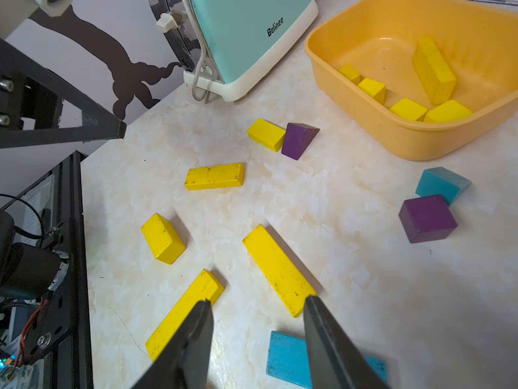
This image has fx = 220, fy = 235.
Would sliding the small block located at (206, 288) rightward in the image start closing the horizontal gap to the yellow cube located at (452, 111)?
[A] no
[B] yes
B

Suppose the small cube located at (428, 222) and a cup placed at the exact middle of the image trade positions. Which way does the small cube located at (428, 222) travel, right or left?
[A] left
[B] right
A

Counting pixel columns from the left edge, does the small block located at (206, 288) sit in a lower-numbered column than the yellow cube located at (452, 111)?
[A] no
[B] yes
B

